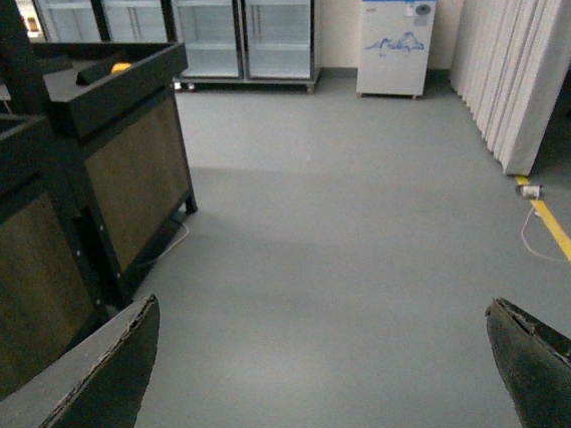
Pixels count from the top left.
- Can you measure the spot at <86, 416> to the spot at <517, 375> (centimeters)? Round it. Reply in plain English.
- Going straight from the spot at <86, 416> to the spot at <517, 375> covers 9 cm.
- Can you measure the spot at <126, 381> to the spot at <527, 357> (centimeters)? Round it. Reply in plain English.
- Going straight from the spot at <126, 381> to the spot at <527, 357> covers 8 cm.
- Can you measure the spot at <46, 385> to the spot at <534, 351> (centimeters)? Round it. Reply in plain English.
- Going straight from the spot at <46, 385> to the spot at <534, 351> covers 9 cm.
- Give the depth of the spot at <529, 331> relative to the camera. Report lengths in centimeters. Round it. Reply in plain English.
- From the viewpoint of this photo, the spot at <529, 331> is 8 cm away.
